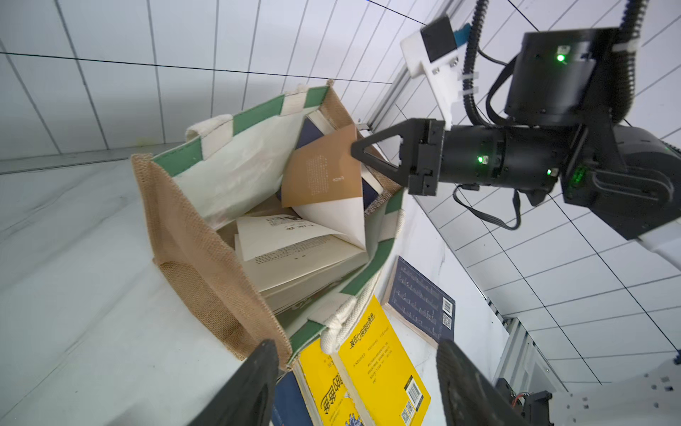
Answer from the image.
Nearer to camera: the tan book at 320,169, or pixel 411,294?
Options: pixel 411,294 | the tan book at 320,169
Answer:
the tan book at 320,169
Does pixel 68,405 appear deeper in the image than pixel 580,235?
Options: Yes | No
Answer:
No
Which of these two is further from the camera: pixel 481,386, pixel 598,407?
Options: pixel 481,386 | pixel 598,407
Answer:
pixel 598,407
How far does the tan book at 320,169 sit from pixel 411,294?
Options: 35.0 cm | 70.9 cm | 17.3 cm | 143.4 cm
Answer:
35.0 cm
